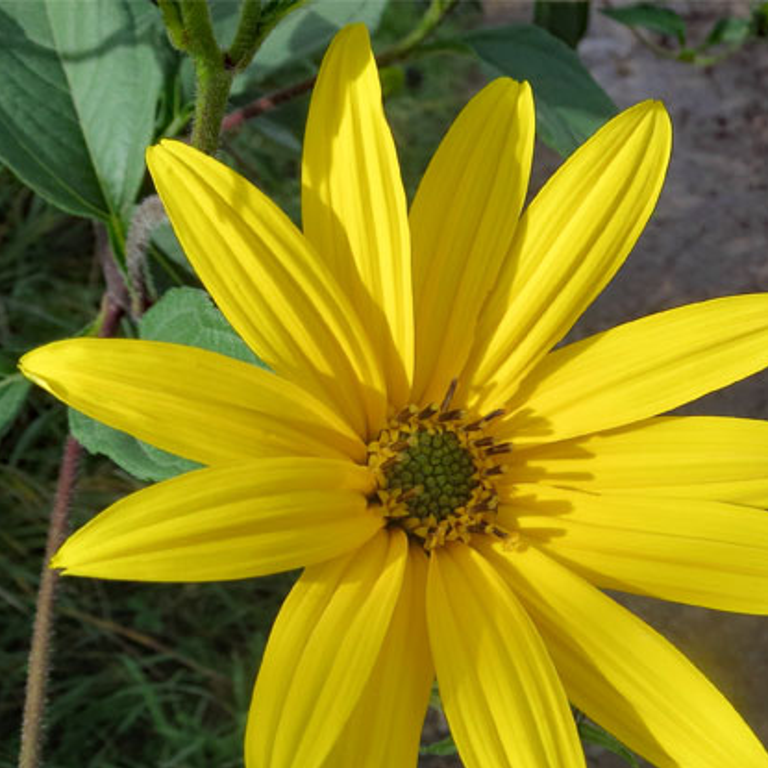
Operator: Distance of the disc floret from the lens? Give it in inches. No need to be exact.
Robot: About 8 inches.
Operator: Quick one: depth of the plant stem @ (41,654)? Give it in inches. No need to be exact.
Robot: It's 8 inches away.
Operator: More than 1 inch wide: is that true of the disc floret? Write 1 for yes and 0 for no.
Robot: 0
